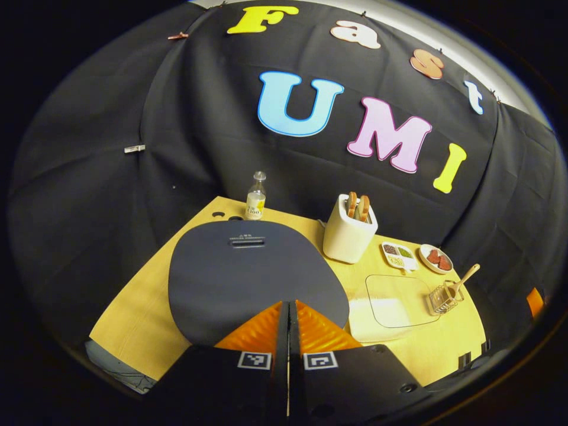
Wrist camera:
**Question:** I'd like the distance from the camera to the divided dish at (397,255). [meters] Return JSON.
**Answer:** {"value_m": 0.621}

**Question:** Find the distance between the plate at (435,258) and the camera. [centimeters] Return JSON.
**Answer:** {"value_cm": 60.3}

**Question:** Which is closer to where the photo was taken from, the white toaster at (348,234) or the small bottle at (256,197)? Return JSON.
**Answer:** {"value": "white toaster"}

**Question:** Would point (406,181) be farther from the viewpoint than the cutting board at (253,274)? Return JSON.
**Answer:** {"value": true}

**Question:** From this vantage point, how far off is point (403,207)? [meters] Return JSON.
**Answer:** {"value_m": 0.777}

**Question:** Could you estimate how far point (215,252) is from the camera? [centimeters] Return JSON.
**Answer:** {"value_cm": 23.2}

